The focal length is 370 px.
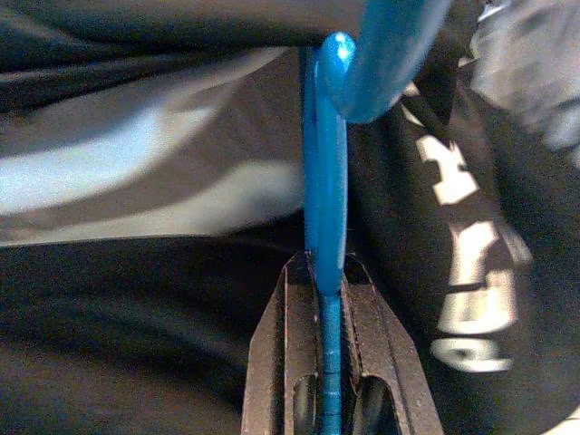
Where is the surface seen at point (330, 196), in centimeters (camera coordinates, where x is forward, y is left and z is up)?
(7.2, -0.8, 0.3)

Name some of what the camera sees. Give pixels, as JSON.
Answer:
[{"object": "blue hanger", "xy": [324, 181]}]

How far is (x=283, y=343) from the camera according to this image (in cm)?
7.0

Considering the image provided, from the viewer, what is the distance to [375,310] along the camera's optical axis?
0.077 metres

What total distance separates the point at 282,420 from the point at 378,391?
0.061 feet

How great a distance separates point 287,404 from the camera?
6.3cm

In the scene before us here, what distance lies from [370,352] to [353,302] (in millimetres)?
12

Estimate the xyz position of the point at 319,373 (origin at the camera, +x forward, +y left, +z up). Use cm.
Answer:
(6.4, -0.5, -2.9)

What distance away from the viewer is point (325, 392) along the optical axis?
0.228 ft

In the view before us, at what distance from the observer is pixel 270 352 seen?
0.070 m

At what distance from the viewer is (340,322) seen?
0.071 metres

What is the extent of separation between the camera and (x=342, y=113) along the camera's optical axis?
0.071 m

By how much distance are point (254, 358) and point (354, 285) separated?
2.7 cm

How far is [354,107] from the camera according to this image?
6.4 cm

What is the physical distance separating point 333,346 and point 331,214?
0.025 meters
